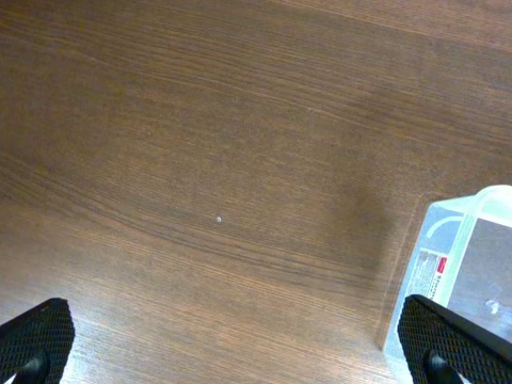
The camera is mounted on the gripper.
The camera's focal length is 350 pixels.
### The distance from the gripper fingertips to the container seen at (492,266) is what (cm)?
34.1cm

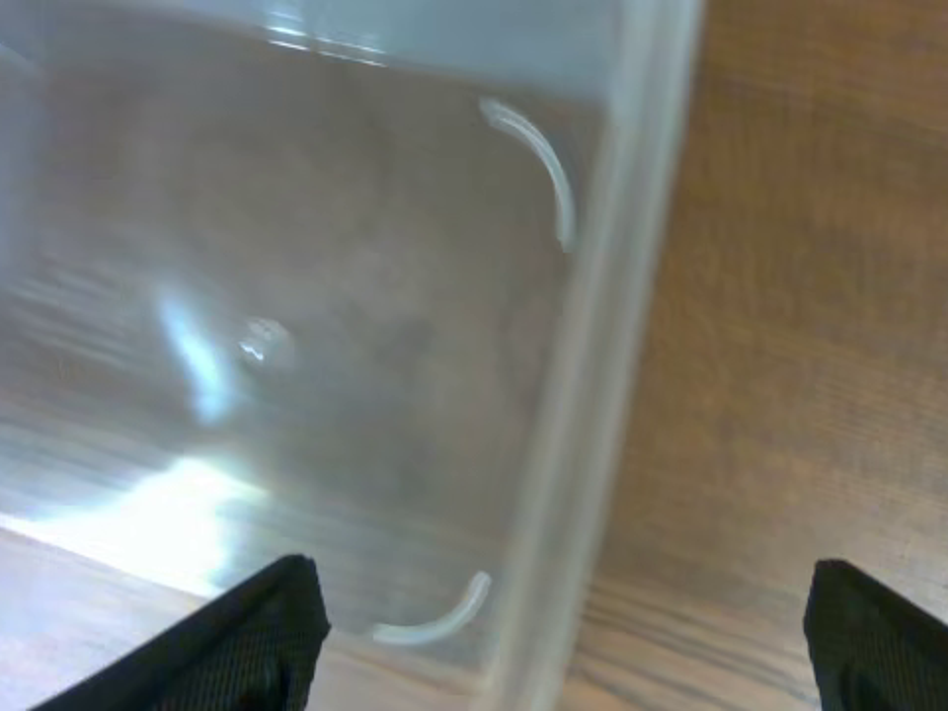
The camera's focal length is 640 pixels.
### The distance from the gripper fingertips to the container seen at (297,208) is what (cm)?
12.7cm

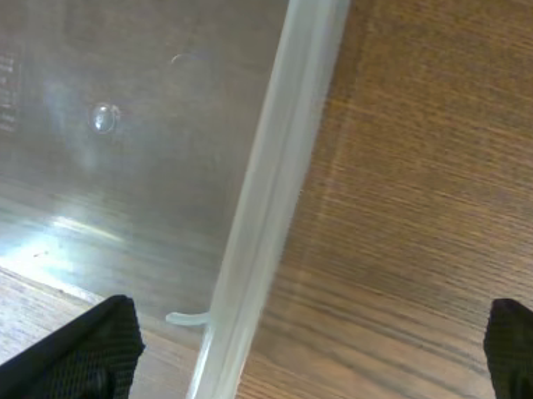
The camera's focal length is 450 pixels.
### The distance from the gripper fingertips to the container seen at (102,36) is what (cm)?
15.0cm

